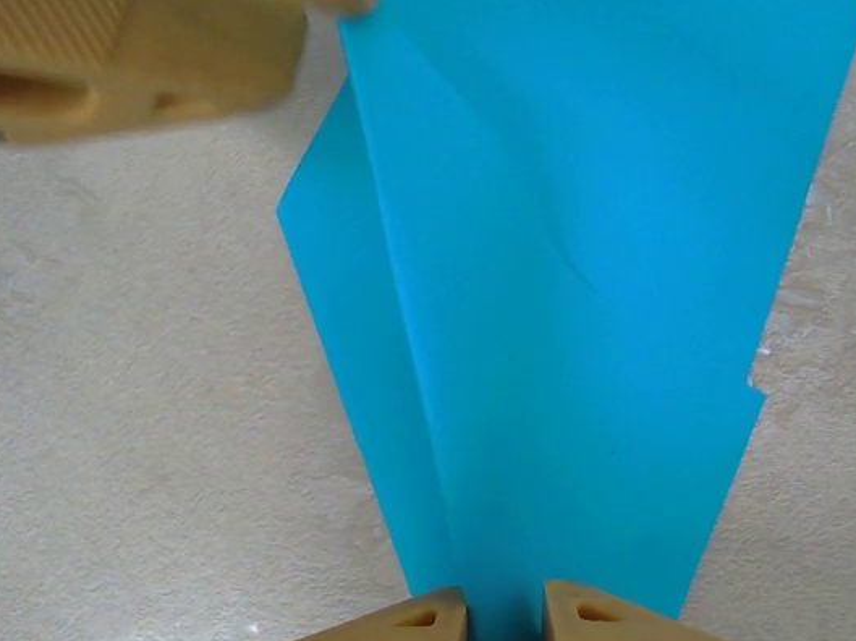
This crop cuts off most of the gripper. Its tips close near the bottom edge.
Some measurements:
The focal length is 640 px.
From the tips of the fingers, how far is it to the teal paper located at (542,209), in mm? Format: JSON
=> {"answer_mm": 69}
